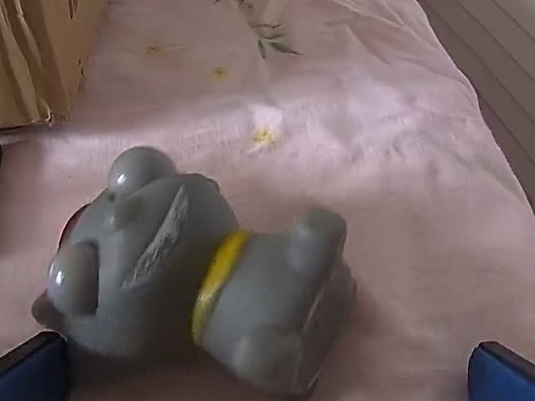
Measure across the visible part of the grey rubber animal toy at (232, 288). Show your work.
Physical span: about 6.8 cm
Edges: (64, 229), (340, 327)
Span in the image = sqrt((340 - 64)^2 + (327 - 229)^2) = 293 px
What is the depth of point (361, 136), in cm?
19.9
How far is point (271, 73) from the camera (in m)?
0.226
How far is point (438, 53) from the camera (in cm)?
24.1
